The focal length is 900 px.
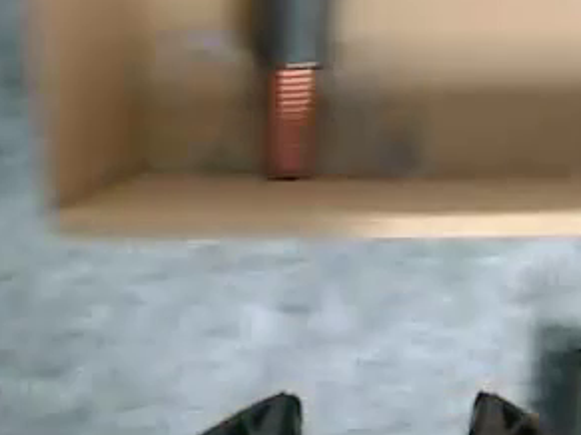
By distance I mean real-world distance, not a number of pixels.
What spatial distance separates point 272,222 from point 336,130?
5.2 centimetres

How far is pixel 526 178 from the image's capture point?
189 millimetres

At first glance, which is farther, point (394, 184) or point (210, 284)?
point (210, 284)

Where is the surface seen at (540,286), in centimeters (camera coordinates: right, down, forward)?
(5.7, 1.6, 20.0)

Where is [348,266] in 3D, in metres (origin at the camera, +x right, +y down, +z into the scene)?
(0.013, 0.011, 0.205)

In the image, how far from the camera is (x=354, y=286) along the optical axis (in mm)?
206

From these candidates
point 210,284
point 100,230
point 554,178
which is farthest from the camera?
point 210,284

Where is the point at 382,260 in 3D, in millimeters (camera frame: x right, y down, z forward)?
(21, 10, 204)

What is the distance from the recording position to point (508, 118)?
193 millimetres

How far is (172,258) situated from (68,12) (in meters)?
0.067

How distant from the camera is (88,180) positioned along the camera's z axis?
0.171 metres

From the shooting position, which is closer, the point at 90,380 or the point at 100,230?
the point at 100,230

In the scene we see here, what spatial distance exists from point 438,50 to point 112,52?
0.222 ft

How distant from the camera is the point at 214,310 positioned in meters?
0.211

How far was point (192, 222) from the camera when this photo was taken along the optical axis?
0.155 meters

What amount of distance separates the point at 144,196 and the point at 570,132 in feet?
0.299

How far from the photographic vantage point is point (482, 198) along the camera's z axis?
0.164 meters

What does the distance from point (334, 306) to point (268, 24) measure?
6.5 cm

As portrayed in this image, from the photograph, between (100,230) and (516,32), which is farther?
(516,32)

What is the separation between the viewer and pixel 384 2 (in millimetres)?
194

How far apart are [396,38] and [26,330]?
10.9 cm

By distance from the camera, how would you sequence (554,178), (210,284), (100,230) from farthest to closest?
(210,284), (554,178), (100,230)

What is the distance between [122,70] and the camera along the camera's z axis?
189 millimetres
